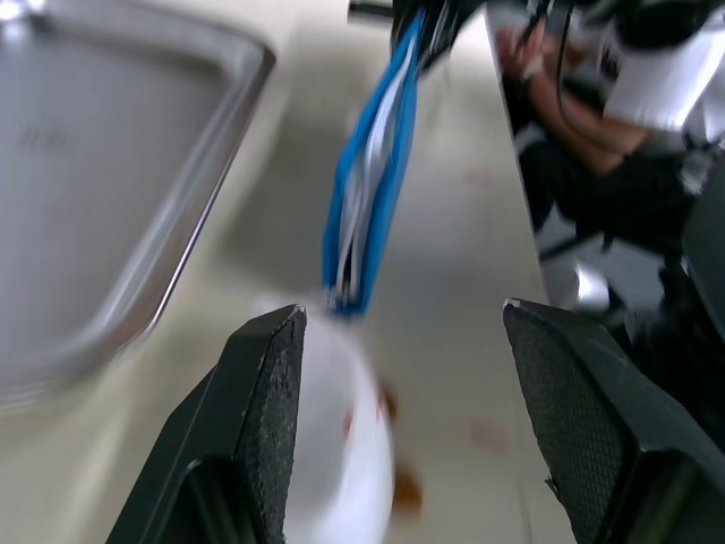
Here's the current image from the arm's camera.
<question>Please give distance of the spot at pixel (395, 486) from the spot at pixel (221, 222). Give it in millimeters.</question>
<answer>152 millimeters</answer>
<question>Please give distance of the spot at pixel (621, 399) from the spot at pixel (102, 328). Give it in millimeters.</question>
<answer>180 millimeters</answer>
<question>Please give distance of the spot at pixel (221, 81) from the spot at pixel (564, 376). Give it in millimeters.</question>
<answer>316 millimeters</answer>
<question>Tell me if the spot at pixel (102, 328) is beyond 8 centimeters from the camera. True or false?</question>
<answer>true</answer>
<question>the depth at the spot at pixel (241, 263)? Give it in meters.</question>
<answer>0.22 meters</answer>
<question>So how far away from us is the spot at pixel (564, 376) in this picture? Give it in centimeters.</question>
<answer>7 centimeters</answer>
